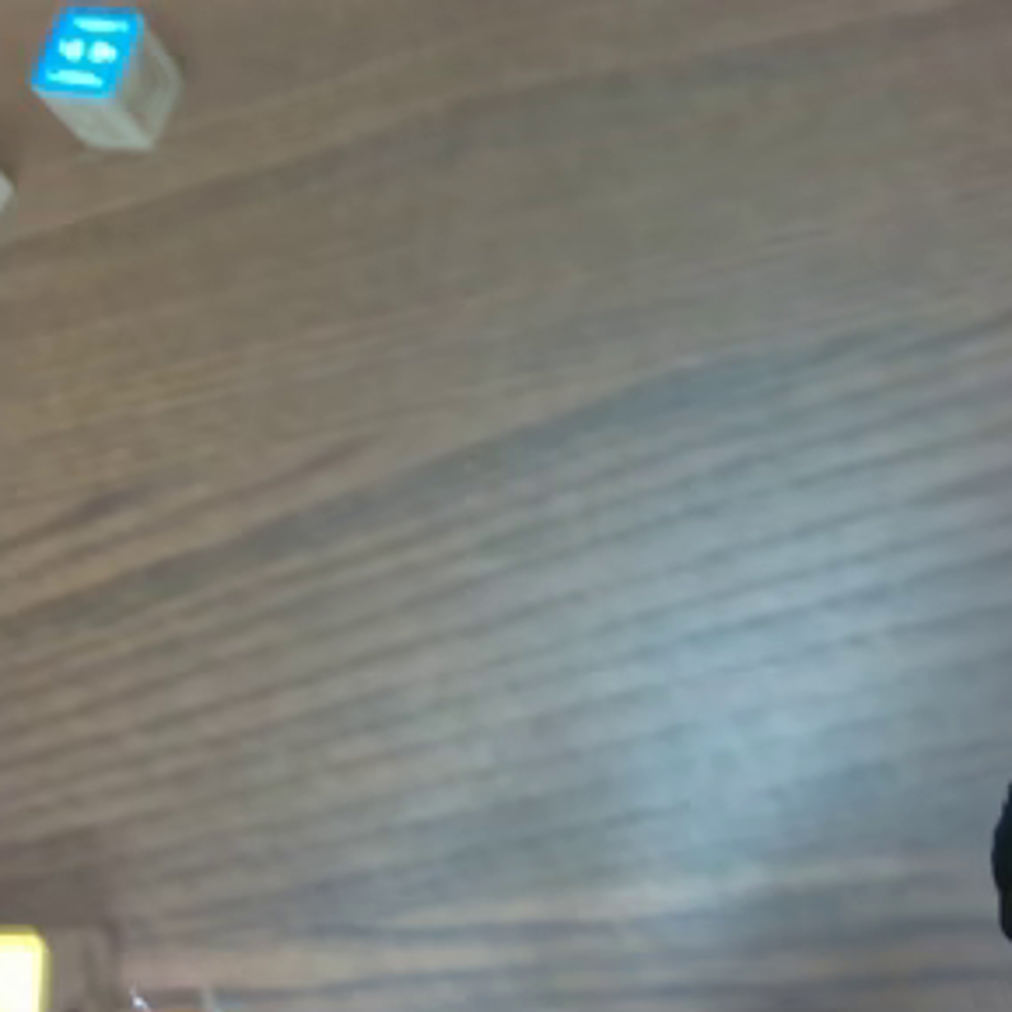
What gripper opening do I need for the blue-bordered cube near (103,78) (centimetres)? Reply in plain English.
The blue-bordered cube near (103,78) has a width of 4.2 centimetres.
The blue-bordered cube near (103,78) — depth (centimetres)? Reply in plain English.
The camera is separated from the blue-bordered cube near (103,78) by 33.9 centimetres.
